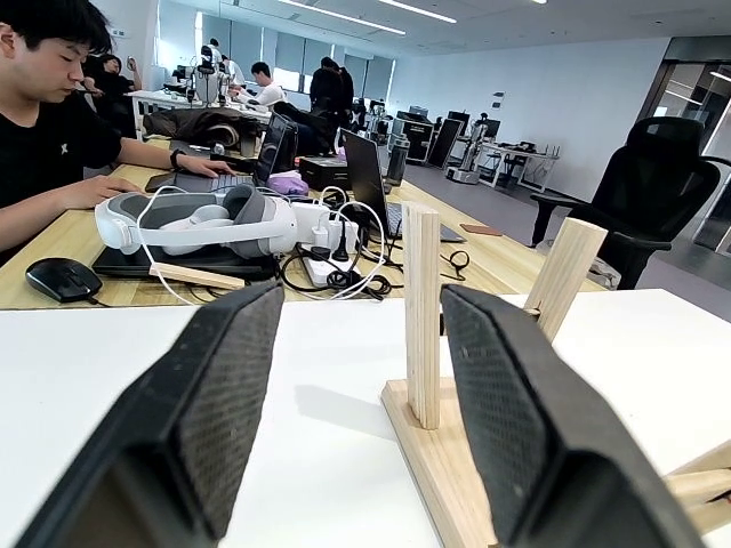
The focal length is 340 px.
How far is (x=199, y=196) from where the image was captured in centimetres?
66.2

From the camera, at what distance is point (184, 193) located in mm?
651

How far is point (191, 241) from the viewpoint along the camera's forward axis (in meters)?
0.523

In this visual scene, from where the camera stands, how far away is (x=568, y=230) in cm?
28.8

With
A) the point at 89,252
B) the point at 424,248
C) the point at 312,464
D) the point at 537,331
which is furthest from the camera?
the point at 89,252

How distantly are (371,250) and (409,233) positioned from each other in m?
0.560

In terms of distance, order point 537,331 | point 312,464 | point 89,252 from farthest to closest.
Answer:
point 89,252
point 312,464
point 537,331

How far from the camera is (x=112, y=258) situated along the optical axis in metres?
0.530

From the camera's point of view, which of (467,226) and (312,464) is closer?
(312,464)

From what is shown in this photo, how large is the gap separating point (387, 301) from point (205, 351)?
0.540 meters

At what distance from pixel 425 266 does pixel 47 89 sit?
97.9 cm

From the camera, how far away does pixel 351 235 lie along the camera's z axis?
67.5 cm

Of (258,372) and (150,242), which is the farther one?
(150,242)

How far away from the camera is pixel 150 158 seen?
3.612 ft

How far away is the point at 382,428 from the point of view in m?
0.354

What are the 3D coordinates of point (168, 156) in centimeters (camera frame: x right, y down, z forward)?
(-61.6, -39.7, 110.2)

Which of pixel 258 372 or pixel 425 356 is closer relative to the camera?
pixel 258 372

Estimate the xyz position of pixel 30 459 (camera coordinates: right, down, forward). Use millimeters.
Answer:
(-262, 140, 269)

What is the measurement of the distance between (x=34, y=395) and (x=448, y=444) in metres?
0.386

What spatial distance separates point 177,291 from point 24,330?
17.3cm

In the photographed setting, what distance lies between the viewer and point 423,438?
0.320 m

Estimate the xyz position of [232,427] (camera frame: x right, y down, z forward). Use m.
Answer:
(-0.026, 0.029, 0.069)

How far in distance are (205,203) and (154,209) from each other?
8.4cm
